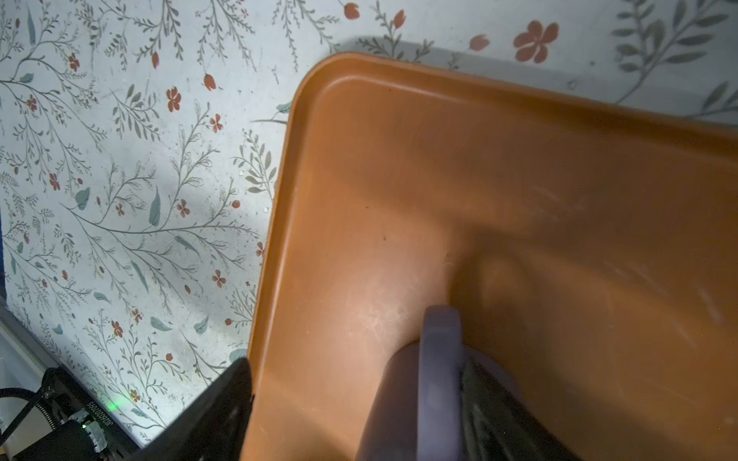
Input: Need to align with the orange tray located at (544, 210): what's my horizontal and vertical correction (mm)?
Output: 91 mm to the right and 38 mm up.
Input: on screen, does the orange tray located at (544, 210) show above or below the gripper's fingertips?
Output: Above.
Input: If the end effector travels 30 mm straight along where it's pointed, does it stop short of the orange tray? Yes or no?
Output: Yes.
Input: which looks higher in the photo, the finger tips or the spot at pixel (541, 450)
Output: The finger tips.
